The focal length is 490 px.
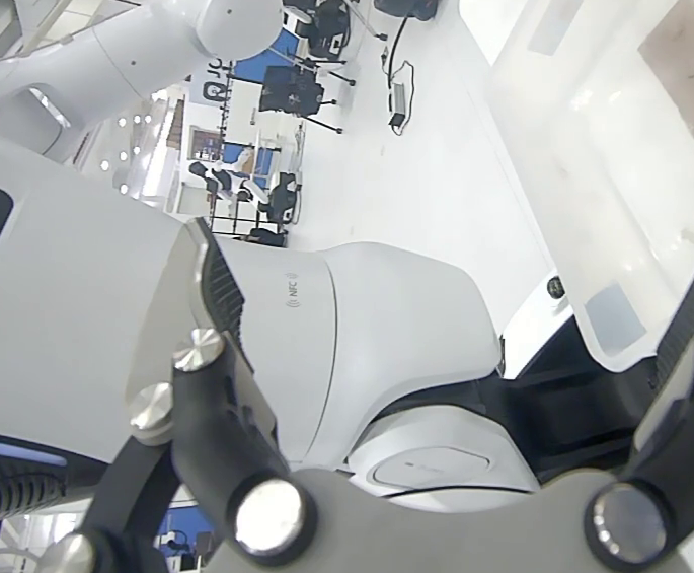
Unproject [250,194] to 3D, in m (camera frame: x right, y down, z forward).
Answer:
(-0.768, -0.775, 4.261)

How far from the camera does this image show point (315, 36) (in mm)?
3423

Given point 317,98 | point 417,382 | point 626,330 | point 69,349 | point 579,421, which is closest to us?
point 626,330

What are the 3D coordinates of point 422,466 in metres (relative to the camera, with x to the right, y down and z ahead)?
(0.076, 0.165, 0.478)

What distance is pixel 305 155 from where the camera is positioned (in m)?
4.427

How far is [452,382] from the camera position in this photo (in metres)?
0.518

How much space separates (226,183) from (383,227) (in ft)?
6.721

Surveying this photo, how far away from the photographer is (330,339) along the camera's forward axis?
0.483 meters

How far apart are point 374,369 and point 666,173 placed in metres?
0.309

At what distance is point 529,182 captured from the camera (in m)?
0.375

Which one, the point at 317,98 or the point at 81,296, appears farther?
the point at 317,98

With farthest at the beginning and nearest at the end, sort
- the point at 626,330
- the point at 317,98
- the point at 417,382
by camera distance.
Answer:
1. the point at 317,98
2. the point at 417,382
3. the point at 626,330

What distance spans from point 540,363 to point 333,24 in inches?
125.93

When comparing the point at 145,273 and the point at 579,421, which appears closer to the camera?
the point at 145,273

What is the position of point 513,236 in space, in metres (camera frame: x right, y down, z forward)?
(0.583, -0.159, 1.597)

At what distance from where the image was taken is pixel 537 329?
43.03 inches

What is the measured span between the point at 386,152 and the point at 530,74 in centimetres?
245.6

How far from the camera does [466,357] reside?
520 millimetres

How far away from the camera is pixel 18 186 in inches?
15.37

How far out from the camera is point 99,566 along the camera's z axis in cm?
7.7

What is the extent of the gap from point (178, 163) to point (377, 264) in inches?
180.65

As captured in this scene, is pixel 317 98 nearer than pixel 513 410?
No

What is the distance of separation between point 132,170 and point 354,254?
496.7 centimetres
